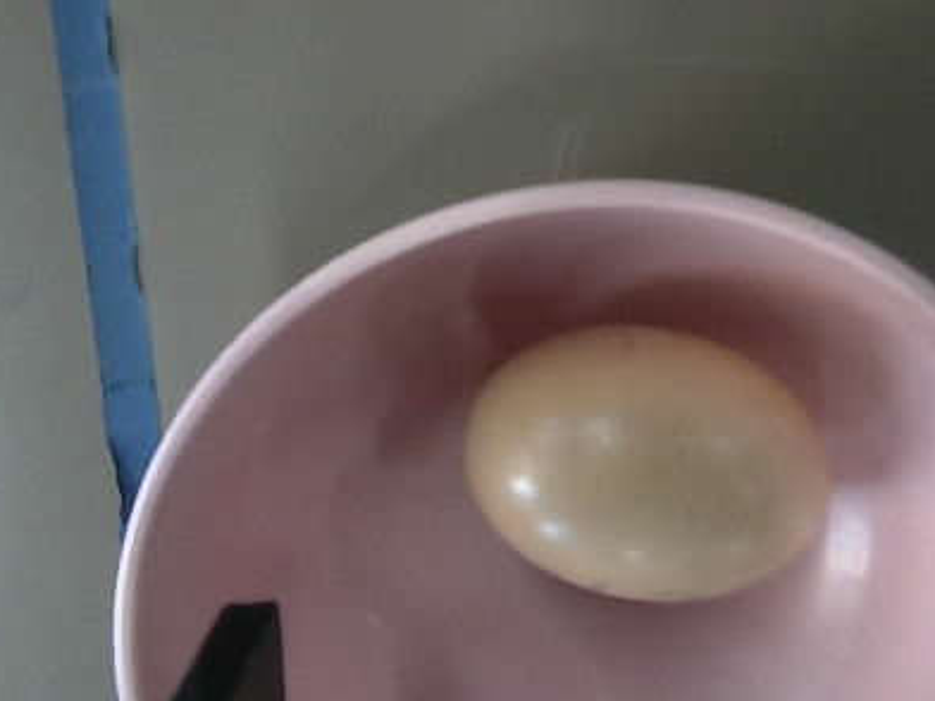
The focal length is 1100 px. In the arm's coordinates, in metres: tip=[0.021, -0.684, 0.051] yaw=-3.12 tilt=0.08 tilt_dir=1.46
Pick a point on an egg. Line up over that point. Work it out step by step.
Egg: at (645, 458)
Spot straight below the gripper: (607, 588)
Gap right in the image ≈ 0.005 m
Gap up in the image ≈ 0.021 m
Image right, in the arm's axes = (cos(yaw), sin(yaw)) = (cos(-3.12), sin(-3.12)) = (-1.000, -0.022)
Image up, in the arm's axes = (-sin(yaw), cos(yaw)) = (0.022, -1.000)
Move = gap right * image right + gap up * image up = 0.005 * (-1.000, -0.022) + 0.021 * (0.022, -1.000) = (-0.005, -0.021) m
Goal = tip + move = (0.021, -0.684) + (-0.005, -0.021) = (0.016, -0.705) m
Length of the move = sqrt((-0.005)^2 + (-0.021)^2) = 0.022 m
Lined up before moving (within 0.02 m)? 0.022 >= 0.02, so no
